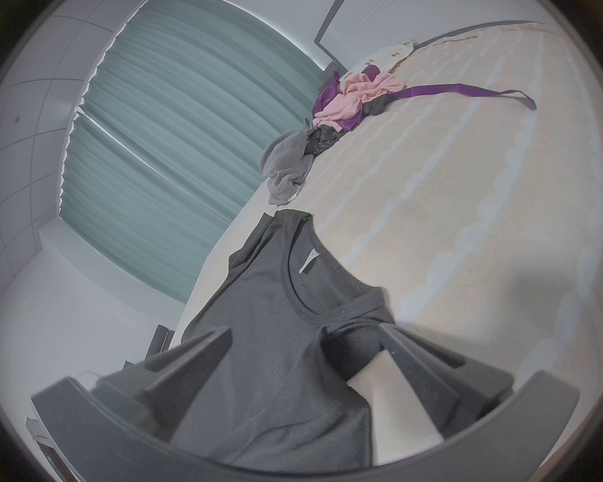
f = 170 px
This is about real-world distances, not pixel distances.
Point column 425, row 177 lies at a distance from point column 360, row 159 of about 142 mm.
The photo places point column 456, row 248 at a depth of 87 mm.
In this image, the depth of point column 281, row 261 is roughly 251 mm.
Point column 332, row 162 has a depth from the camera of 346 mm.
